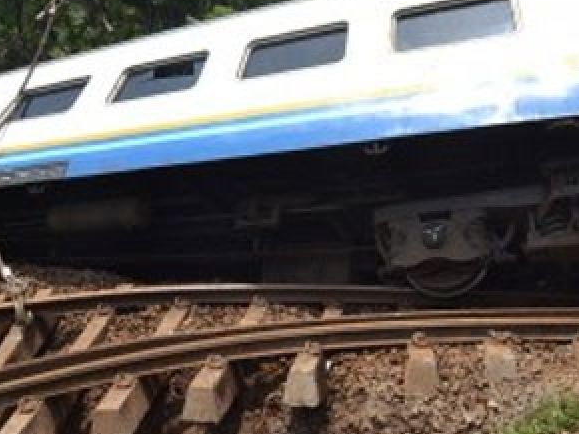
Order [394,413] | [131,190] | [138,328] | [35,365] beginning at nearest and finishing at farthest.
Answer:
[394,413] → [35,365] → [138,328] → [131,190]

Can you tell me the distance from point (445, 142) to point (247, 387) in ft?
7.31

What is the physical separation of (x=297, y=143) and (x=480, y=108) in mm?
1320

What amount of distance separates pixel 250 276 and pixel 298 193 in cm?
109

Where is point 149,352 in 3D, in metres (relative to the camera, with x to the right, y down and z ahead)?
(-0.84, 0.80, 4.29)

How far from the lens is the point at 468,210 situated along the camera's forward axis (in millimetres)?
4767

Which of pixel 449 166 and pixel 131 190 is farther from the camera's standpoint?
pixel 131 190

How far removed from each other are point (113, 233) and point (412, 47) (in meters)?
3.59

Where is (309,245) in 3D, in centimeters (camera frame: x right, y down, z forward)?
(18, 23, 592)

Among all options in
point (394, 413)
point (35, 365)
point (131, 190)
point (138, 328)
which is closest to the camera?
point (394, 413)

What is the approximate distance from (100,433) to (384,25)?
135 inches

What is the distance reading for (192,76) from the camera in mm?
6019

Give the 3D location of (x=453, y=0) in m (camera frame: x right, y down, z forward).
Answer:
(1.26, -1.66, 5.01)

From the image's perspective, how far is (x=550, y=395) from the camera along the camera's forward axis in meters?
3.38

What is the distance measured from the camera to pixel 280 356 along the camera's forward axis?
13.8 feet

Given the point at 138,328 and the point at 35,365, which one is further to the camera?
the point at 138,328

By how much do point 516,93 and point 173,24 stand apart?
28.2 m

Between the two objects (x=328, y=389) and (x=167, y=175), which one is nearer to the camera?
(x=328, y=389)

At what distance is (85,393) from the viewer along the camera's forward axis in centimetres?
441

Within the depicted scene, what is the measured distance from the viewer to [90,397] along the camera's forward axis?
4.44 meters

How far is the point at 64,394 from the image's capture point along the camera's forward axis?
4.19 meters

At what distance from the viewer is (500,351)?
381 cm

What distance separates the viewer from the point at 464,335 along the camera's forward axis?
420 centimetres
